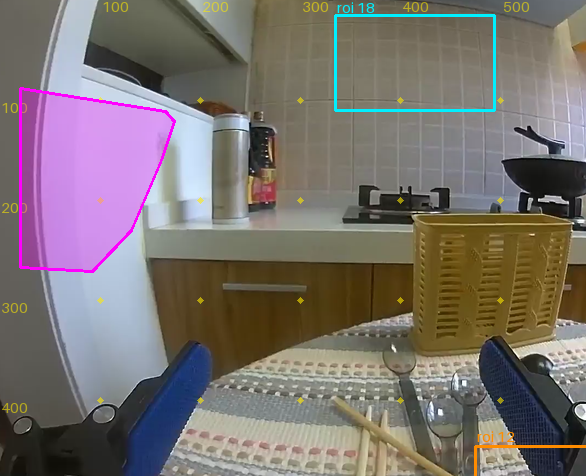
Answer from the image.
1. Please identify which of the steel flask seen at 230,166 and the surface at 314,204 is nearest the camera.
the steel flask seen at 230,166
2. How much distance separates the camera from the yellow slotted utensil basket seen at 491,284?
approx. 296 mm
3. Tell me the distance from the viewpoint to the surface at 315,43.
approx. 1021 mm
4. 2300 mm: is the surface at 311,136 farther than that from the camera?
no
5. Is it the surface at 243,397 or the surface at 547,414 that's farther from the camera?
the surface at 243,397
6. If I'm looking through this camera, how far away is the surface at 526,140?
approx. 926 mm
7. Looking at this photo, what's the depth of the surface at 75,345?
approx. 372 mm
